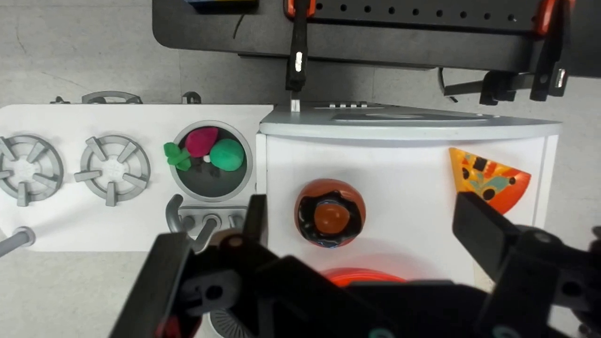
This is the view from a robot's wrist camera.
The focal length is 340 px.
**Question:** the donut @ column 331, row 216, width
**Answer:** approx. 58mm

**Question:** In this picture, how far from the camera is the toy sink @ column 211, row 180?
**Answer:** approx. 720mm

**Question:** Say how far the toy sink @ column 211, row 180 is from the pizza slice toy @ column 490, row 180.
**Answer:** approx. 553mm

